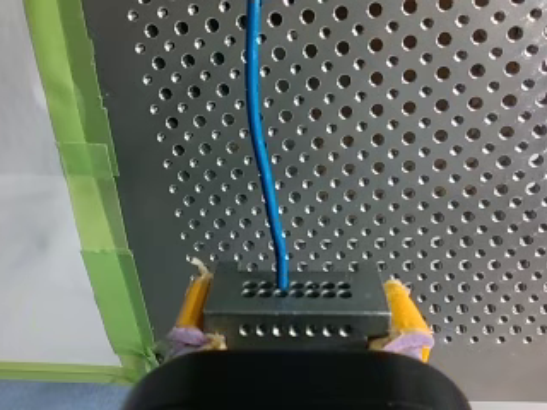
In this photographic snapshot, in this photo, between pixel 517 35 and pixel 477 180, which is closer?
pixel 517 35

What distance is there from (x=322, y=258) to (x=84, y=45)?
0.733ft

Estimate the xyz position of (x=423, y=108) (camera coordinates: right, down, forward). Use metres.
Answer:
(0.096, -0.062, 0.330)

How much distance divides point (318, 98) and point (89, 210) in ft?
0.66

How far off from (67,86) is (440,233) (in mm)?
281

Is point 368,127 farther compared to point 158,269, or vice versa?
point 158,269

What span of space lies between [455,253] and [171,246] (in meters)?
0.22

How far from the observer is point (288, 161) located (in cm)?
36.2

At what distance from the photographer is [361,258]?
38.8cm

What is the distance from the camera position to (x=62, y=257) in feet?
1.43

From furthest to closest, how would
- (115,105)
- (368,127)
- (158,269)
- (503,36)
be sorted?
(158,269), (115,105), (368,127), (503,36)

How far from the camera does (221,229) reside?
39.6 centimetres

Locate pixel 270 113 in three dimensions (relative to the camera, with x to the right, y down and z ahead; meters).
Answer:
(-0.002, -0.062, 0.348)

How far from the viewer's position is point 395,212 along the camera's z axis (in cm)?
36.6

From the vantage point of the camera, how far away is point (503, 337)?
0.40m

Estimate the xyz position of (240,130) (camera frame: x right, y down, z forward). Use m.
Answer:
(-0.023, -0.051, 0.357)

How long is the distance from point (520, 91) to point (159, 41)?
0.23 meters

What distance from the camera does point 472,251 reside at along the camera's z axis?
1.212ft

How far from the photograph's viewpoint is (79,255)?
1.417ft

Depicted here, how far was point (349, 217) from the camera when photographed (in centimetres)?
37.7

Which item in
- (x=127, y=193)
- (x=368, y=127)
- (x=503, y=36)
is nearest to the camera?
(x=503, y=36)

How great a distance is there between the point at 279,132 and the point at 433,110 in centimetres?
10.2

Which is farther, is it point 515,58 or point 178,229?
point 178,229
